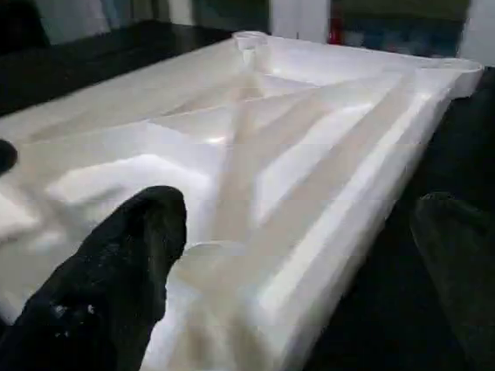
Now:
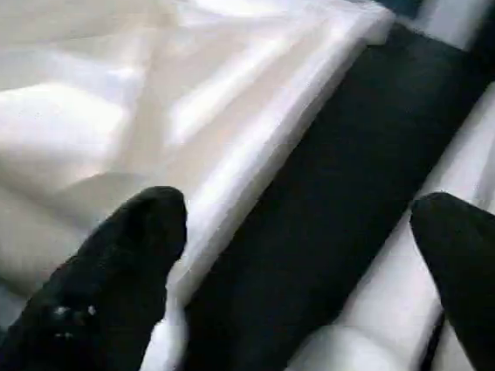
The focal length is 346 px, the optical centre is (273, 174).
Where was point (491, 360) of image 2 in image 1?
on the gripper
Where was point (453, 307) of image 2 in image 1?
on the gripper
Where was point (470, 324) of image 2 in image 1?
on the gripper
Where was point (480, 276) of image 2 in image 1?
on the gripper
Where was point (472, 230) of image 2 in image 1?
on the gripper
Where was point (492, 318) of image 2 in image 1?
on the gripper
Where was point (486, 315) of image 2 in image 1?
on the gripper
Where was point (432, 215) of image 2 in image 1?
on the gripper
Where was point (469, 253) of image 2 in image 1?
on the gripper
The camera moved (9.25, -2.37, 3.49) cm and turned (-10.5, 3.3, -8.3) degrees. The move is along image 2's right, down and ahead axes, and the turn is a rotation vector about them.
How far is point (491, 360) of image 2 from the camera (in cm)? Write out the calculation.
Same point in image 1: it moves with the camera, so can't triangulate
Depth ~ 6.7 cm
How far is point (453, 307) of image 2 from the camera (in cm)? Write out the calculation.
Same point in image 1: it moves with the camera, so can't triangulate
Depth ~ 7.6 cm
